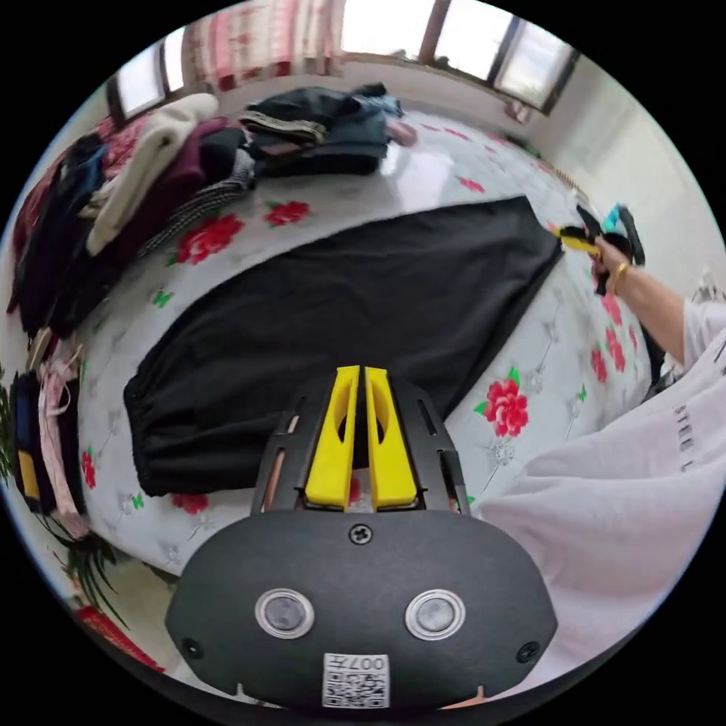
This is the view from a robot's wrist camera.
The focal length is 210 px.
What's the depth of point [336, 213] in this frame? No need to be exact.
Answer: I'd estimate 36 cm.
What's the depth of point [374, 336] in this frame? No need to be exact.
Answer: I'd estimate 29 cm.
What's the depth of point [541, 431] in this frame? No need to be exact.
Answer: I'd estimate 27 cm.
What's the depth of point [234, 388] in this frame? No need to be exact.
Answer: I'd estimate 25 cm.
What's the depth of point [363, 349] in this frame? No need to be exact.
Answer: I'd estimate 28 cm.
